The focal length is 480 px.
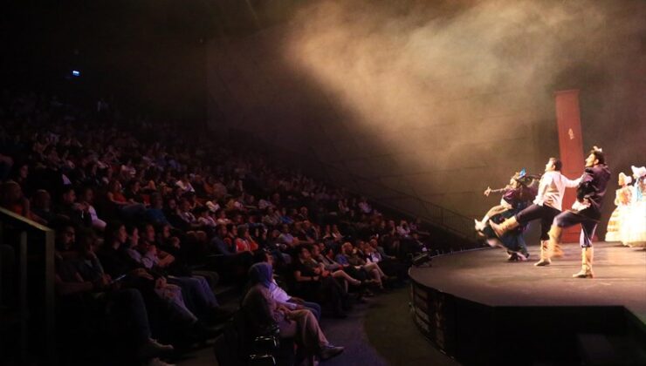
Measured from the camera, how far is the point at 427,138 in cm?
1421

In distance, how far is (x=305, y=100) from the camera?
51.5 feet

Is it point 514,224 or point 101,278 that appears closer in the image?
point 101,278

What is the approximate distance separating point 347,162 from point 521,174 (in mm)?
8264

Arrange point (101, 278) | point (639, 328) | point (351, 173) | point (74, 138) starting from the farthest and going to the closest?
point (351, 173) > point (74, 138) > point (101, 278) > point (639, 328)

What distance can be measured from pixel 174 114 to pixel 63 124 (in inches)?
221

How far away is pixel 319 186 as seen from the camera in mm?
14273

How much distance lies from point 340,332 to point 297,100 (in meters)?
11.2

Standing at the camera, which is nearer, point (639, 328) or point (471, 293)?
point (639, 328)

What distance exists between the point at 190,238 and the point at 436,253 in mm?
7436

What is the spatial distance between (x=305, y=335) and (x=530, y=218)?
3958mm

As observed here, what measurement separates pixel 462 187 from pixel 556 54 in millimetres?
4300

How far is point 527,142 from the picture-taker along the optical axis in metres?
13.0

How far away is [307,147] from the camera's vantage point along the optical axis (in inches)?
631

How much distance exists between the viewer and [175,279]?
484 cm

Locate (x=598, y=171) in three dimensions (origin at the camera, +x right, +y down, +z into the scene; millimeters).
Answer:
(3209, -137, 5547)

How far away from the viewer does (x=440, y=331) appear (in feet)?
15.0

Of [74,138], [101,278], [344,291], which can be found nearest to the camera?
[101,278]

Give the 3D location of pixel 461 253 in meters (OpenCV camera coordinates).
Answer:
(2.93, 1.49, 10.07)

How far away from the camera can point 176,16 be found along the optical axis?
14953mm

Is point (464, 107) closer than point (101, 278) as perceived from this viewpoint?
No

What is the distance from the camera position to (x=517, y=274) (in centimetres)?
586

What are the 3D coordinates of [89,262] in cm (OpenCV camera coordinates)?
(-208, 71, 424)
